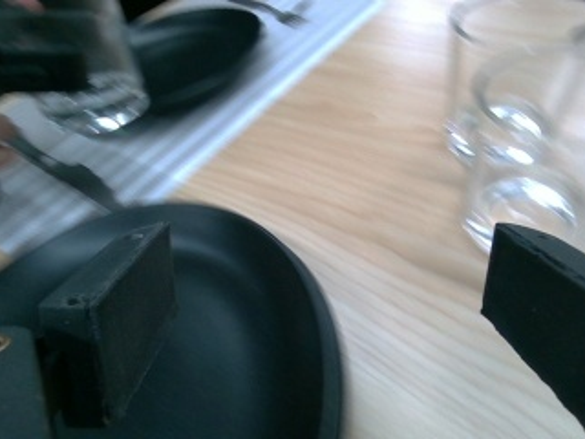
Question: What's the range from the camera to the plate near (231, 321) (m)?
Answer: The plate near (231, 321) sits about 0.206 m away.

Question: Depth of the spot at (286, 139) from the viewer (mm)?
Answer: That's 315 mm.

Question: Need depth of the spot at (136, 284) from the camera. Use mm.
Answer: The depth is 73 mm.

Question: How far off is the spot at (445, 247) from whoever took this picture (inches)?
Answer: That's 8.8 in.

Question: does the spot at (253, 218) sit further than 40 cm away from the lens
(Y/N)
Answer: N

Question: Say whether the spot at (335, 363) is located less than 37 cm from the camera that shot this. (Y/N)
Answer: Y

